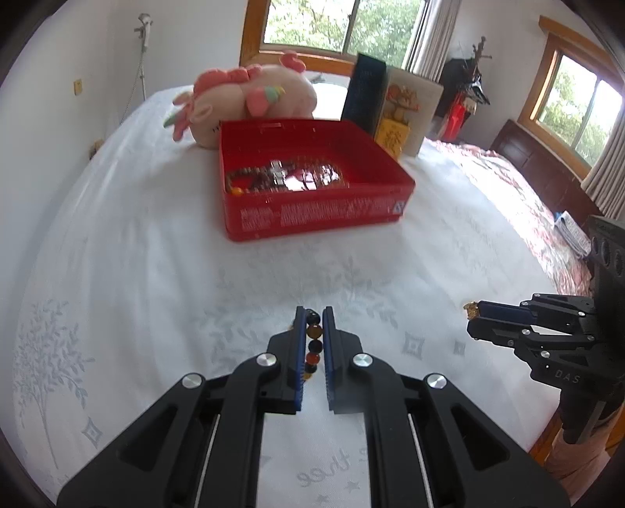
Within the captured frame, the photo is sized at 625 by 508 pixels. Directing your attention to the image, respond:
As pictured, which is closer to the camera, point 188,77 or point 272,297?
point 272,297

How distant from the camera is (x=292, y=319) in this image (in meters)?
0.22

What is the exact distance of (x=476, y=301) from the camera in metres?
0.27

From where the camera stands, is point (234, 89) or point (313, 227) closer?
point (313, 227)

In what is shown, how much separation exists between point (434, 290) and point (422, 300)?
28mm

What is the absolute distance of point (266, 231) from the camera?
0.27m

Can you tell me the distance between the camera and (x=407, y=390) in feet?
0.23

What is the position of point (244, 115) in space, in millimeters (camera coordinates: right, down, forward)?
(-124, -253, 363)

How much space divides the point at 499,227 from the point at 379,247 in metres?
0.35

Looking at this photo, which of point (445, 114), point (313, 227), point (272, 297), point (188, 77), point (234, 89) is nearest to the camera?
point (272, 297)

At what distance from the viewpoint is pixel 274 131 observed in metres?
0.40

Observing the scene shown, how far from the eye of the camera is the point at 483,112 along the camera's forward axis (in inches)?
70.08

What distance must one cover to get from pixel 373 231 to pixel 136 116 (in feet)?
2.75

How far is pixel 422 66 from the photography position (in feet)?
4.74

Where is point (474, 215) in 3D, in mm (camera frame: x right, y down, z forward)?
(330, -85, 410)

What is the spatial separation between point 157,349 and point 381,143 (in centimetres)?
53.6

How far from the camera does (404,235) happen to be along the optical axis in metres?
0.33

